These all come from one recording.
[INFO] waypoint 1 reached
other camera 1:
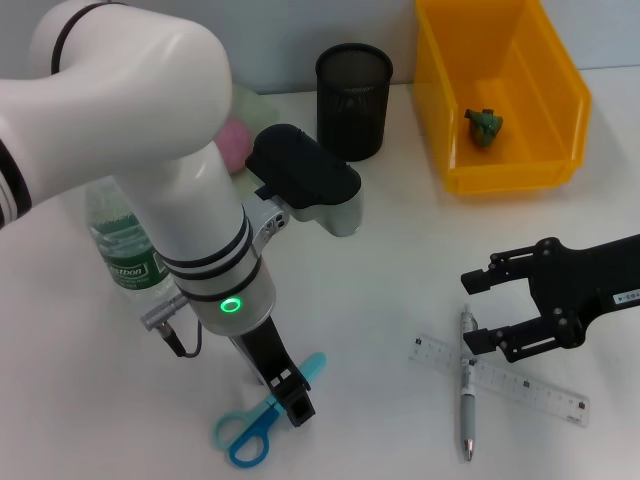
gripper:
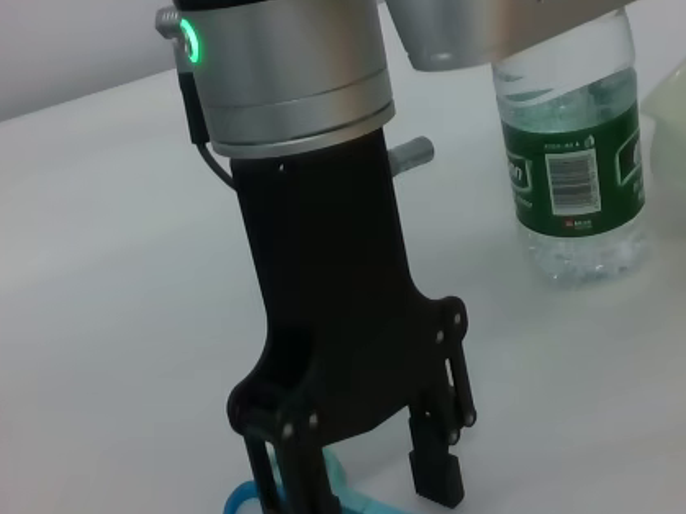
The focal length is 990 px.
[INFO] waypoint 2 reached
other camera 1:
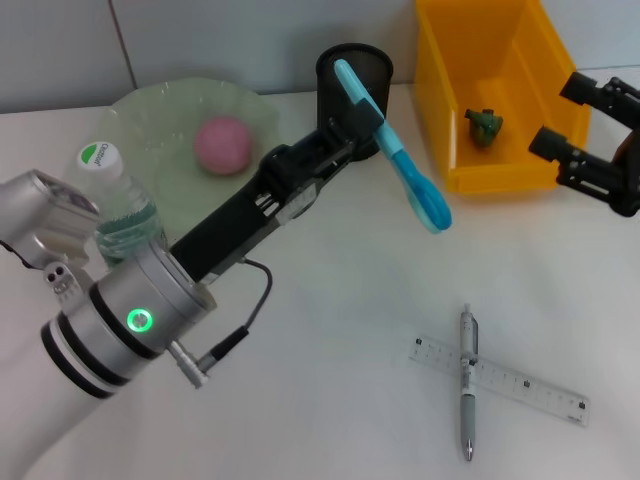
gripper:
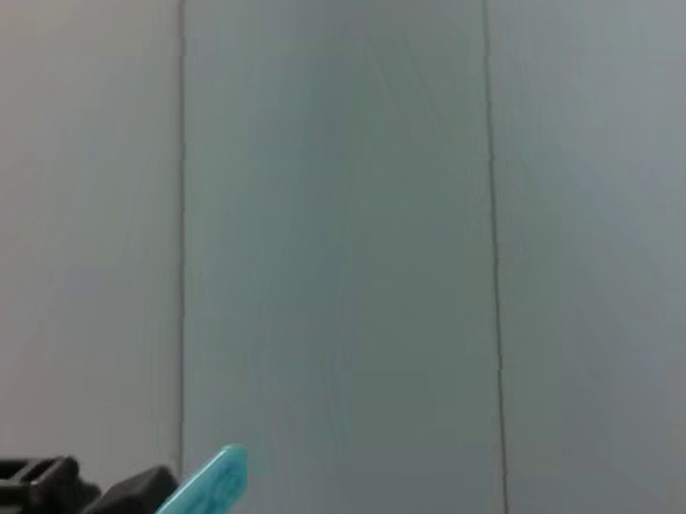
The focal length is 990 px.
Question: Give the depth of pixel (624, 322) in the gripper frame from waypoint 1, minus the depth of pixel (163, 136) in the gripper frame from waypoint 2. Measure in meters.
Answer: -0.579

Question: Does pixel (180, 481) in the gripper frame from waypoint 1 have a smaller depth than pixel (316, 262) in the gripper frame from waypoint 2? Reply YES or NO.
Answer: YES.

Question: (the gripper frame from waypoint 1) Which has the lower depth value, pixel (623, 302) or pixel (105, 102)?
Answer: pixel (623, 302)

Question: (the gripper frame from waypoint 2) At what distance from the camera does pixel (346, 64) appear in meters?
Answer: 0.826

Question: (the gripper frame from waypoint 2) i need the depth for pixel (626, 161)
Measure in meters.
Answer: 0.609

